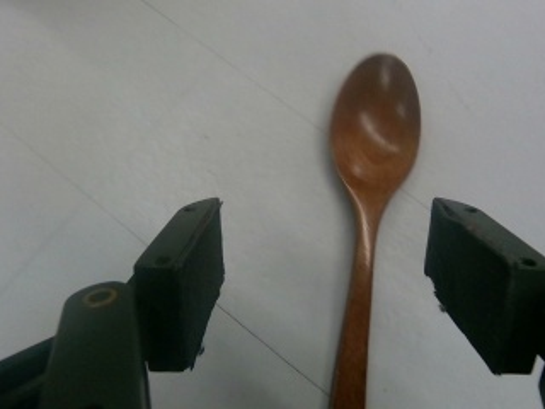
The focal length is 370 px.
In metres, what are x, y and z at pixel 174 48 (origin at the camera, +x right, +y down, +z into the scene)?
(-0.050, -0.080, 0.191)

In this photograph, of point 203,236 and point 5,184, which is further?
point 5,184

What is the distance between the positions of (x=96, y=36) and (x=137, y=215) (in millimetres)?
97

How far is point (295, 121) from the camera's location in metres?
0.183

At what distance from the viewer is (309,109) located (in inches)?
7.26

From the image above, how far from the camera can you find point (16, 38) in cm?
19.3

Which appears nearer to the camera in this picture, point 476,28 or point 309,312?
point 309,312

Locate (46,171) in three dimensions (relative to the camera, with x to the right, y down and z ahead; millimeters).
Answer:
(-106, -16, 180)

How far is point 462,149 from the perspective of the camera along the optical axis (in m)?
0.180

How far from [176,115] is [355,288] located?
4.68 inches

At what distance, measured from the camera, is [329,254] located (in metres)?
0.170

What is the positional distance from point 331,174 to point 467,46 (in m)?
0.104

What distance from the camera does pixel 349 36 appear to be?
0.192 m

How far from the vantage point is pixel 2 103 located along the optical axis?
0.187 meters

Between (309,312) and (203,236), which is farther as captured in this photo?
(309,312)

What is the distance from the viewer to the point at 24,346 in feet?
0.539

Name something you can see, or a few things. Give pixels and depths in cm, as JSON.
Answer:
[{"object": "spoon", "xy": [370, 205], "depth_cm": 16.7}]

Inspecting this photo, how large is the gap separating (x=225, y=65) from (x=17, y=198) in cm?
11.7
